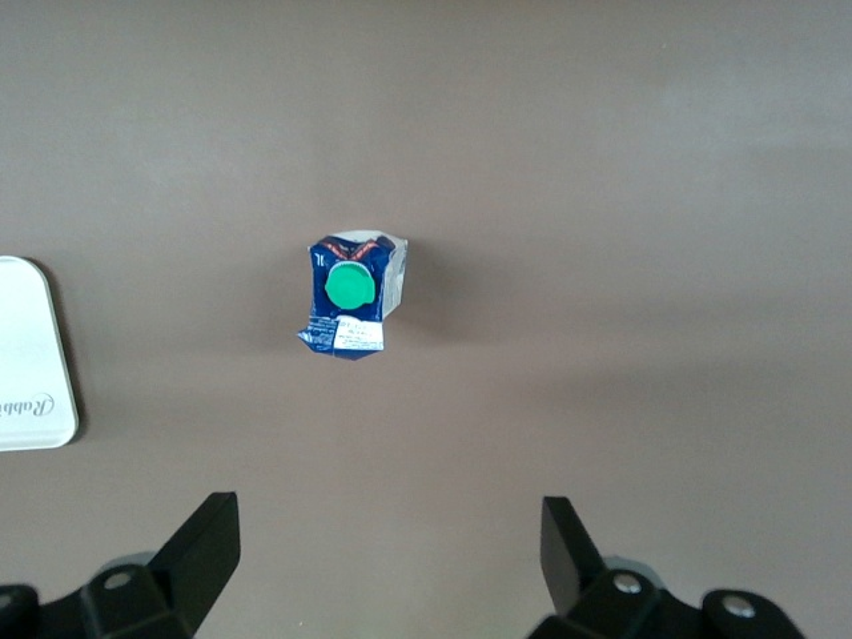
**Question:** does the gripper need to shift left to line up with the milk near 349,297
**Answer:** yes

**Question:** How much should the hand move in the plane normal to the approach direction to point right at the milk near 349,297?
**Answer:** 0.043 m left, 0.053 m up

